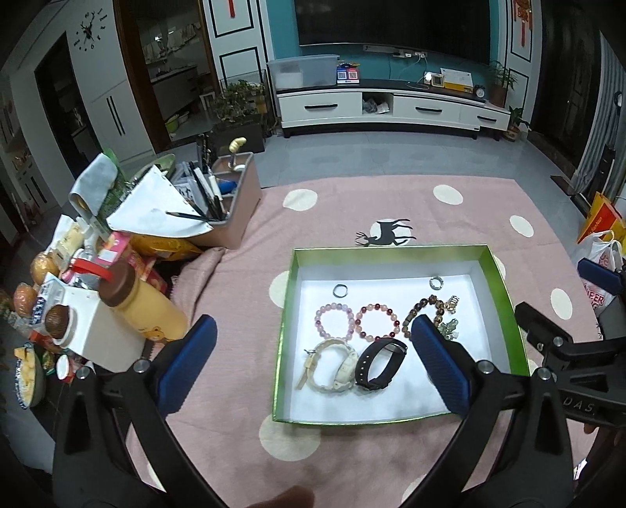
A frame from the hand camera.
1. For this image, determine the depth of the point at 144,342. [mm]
Somewhere near 295 mm.
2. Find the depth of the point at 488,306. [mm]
261 mm.
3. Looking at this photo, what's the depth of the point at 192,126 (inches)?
The depth is 96.1 in.
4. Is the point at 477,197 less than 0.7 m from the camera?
Yes
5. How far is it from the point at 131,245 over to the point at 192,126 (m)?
About 2.885 m apart.
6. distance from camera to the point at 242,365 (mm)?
It's 274 mm away.
